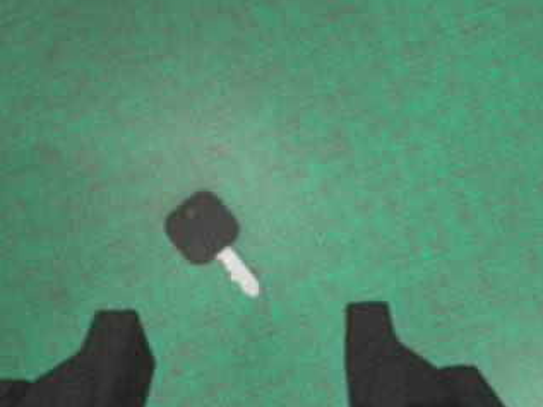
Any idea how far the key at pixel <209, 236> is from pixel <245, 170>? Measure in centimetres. About 3.2 cm
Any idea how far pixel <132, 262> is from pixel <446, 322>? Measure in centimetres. About 13.6 cm
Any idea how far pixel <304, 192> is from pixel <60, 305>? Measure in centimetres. About 11.7 cm
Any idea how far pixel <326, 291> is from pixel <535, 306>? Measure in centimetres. About 8.6 cm
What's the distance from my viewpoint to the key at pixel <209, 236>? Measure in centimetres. About 21.0 cm
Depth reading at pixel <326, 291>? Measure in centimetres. About 20.7 cm
